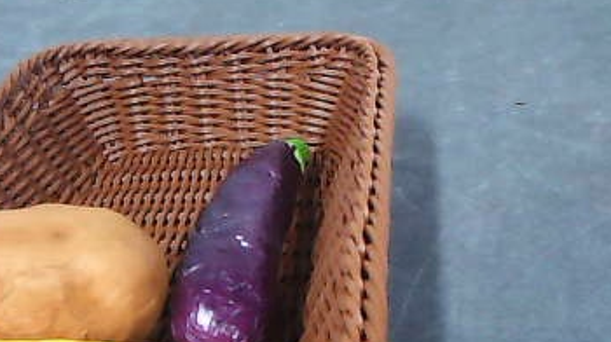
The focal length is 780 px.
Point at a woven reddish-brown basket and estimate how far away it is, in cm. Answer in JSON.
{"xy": [133, 128], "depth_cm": 42.6}
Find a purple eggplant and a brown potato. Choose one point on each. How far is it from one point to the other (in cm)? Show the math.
Purple eggplant: at (224, 290), depth ≈ 26.3 cm
Brown potato: at (41, 271), depth ≈ 25.2 cm
Offset in the image plane ≈ 5.8 cm
Depth offset = 26.3 - 25.2 = 1.1 cm
Total distance = √(offset in the image plane² + depth offset²) = √(5.8² + 1.1²) = 5.9 cm
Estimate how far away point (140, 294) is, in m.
0.262
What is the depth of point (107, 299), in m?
0.256
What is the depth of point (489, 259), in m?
0.351
